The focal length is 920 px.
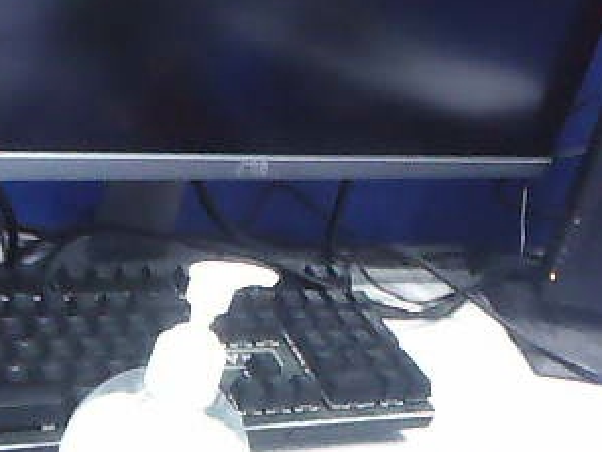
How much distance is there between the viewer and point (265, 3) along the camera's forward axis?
1.715 feet

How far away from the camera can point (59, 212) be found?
67.8 cm

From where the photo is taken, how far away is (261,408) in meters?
0.536

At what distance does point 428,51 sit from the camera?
618mm

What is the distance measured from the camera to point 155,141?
0.520 m

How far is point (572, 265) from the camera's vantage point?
76.3cm

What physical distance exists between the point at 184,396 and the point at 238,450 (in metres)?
0.042

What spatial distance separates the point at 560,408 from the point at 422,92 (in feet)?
0.828

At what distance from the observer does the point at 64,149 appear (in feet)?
1.596

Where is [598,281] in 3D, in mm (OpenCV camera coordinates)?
(234, 43, 774)

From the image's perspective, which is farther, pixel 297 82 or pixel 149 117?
pixel 297 82

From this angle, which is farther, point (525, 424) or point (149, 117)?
point (525, 424)

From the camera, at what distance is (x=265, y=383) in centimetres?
54.7

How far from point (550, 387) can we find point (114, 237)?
34.4cm

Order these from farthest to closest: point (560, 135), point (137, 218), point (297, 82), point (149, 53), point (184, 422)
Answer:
point (560, 135), point (137, 218), point (297, 82), point (149, 53), point (184, 422)

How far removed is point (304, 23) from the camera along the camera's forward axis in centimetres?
54.6

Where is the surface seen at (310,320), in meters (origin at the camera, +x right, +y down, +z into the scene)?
(0.005, 0.061, 0.610)

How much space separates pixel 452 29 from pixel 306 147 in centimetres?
13.0

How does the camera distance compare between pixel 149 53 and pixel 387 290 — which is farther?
pixel 387 290

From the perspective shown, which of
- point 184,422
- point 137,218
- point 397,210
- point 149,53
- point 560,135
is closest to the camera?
point 184,422

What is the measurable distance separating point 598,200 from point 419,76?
20.5 cm

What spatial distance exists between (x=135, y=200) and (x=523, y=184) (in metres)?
0.332

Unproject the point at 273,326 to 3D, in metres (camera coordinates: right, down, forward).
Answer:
(-0.018, 0.064, 0.597)
